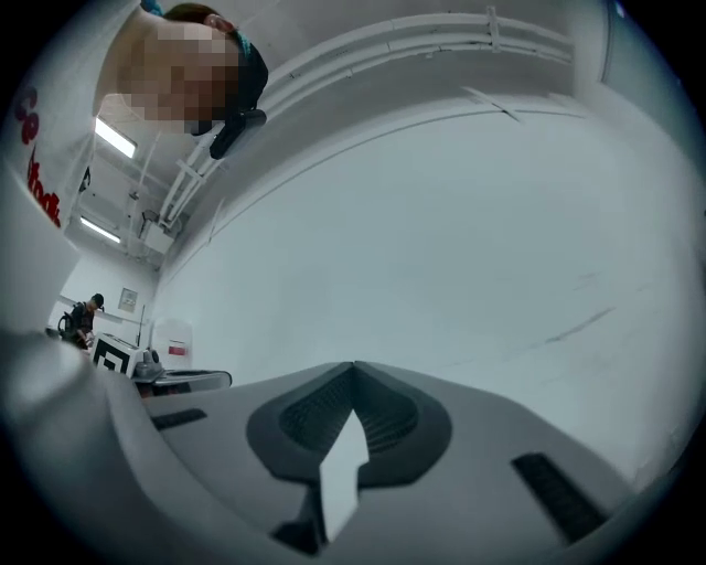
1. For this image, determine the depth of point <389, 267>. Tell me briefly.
Point <389, 267> lies at roughly 46.1 centimeters from the camera.
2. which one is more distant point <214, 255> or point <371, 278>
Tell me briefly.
Depth comparison of point <214, 255> and point <371, 278>: the farther is point <214, 255>.
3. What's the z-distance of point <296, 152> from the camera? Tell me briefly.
Along the camera's viewing axis, point <296, 152> is 111.8 centimeters out.
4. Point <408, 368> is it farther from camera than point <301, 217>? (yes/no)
No
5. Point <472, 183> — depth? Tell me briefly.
Point <472, 183> appears at a camera distance of 43.7 centimeters.
